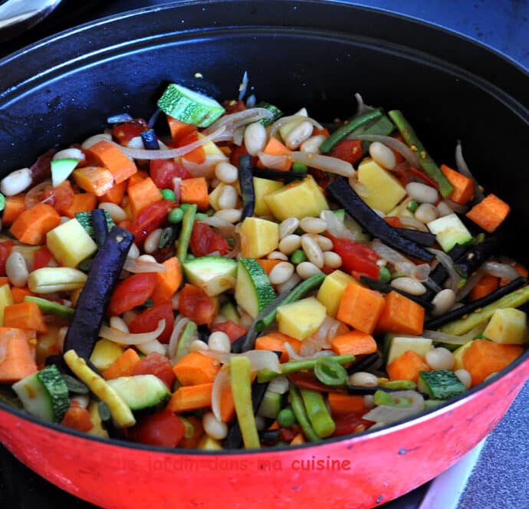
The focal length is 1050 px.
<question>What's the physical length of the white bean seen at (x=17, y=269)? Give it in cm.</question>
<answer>Based on the photo, the length of the white bean seen at (x=17, y=269) is estimated at 1.5 cm.</answer>
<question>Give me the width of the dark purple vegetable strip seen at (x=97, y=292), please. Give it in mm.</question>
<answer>The physical width of the dark purple vegetable strip seen at (x=97, y=292) comes out to 11 mm.</answer>
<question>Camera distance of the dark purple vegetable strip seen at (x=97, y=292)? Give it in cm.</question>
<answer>The camera is separated from the dark purple vegetable strip seen at (x=97, y=292) by 41.7 cm.</answer>
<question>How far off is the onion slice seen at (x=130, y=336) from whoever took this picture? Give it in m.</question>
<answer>The distance between the lens and the onion slice seen at (x=130, y=336) is 0.415 m.</answer>
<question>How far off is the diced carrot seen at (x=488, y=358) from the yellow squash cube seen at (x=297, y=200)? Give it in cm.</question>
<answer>A string stretched from the yellow squash cube seen at (x=297, y=200) to the diced carrot seen at (x=488, y=358) would measure 11.2 cm.</answer>
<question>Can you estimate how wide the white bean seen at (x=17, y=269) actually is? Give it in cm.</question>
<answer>The estimated width of the white bean seen at (x=17, y=269) is 0.9 cm.</answer>
